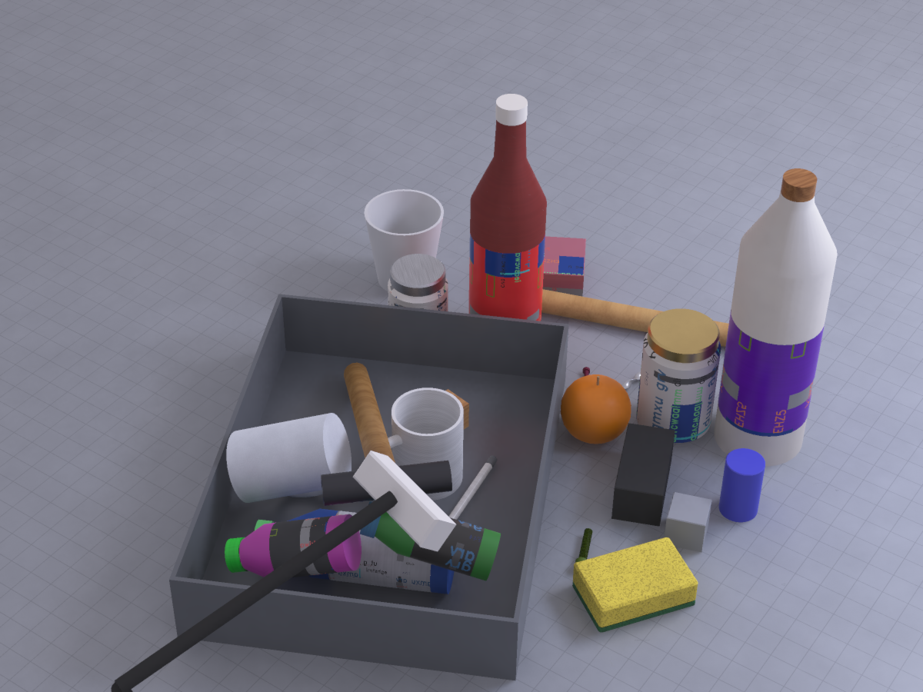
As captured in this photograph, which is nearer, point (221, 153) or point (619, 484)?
point (619, 484)

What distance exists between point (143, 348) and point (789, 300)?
686 millimetres

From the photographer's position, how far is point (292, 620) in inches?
58.19

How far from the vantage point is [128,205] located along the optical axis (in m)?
2.020

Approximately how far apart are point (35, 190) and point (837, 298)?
0.939m

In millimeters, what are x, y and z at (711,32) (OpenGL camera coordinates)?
(341, 426, -2344)

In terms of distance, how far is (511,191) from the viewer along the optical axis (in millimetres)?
1672

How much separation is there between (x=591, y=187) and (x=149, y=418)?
62.7cm

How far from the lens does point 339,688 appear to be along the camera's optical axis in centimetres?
147.5

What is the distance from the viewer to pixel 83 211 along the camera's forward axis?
2.011 meters

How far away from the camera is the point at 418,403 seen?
1.650 metres

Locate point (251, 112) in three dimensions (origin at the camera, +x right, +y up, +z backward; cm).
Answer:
(-26.5, 29.5, -217.8)

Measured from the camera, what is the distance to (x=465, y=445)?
1705 millimetres

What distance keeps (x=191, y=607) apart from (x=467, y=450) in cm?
34.3

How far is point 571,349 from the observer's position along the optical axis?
1.825 metres

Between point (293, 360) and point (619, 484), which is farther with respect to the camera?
point (293, 360)

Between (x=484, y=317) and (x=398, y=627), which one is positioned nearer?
(x=398, y=627)
